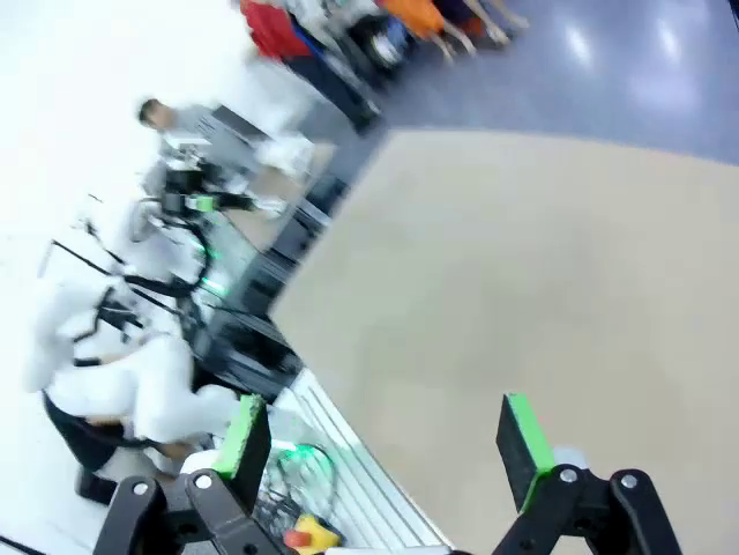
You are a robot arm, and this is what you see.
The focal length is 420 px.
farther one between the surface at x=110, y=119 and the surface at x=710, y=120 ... The surface at x=110, y=119
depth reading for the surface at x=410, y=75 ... 3.56 m
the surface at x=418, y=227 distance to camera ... 0.79 m
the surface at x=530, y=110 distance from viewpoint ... 2.10 m
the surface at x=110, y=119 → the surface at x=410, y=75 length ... 2.80 m
